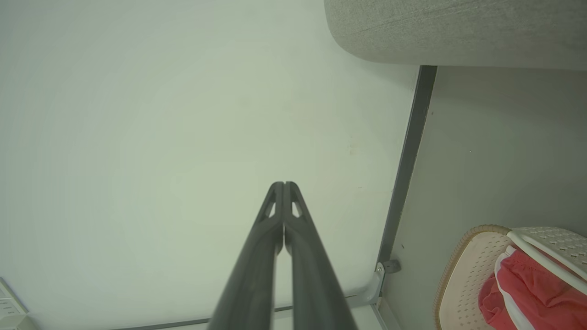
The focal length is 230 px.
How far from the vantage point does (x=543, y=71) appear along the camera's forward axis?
1.135 feet

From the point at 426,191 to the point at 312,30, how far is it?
531mm

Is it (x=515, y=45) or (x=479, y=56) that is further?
(x=479, y=56)

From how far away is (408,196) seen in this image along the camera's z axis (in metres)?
0.743

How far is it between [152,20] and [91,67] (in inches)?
6.30

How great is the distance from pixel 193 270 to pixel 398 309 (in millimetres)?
782

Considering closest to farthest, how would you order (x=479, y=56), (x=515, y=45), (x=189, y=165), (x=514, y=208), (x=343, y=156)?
1. (x=515, y=45)
2. (x=479, y=56)
3. (x=514, y=208)
4. (x=189, y=165)
5. (x=343, y=156)

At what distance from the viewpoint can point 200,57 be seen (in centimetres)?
46.4

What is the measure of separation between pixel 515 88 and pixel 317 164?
439 mm

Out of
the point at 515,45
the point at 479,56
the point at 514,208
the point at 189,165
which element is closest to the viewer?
the point at 515,45

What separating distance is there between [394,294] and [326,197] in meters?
0.536

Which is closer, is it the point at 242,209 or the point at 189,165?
the point at 189,165

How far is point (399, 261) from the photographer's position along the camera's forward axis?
2.732 feet

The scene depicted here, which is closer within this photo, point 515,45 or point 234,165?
point 515,45

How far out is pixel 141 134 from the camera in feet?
1.701

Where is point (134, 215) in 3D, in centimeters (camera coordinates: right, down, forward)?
(-44.7, 9.2, 61.7)

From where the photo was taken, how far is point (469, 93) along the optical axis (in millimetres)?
490

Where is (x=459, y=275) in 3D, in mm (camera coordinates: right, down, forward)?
(311, 176, 415)

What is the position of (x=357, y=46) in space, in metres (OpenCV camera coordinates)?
(0.096, -0.210, 0.344)

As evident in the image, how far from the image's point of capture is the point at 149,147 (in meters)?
0.537

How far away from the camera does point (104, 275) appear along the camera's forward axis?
698mm

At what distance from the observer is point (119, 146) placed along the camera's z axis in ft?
1.709

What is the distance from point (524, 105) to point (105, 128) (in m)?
0.850
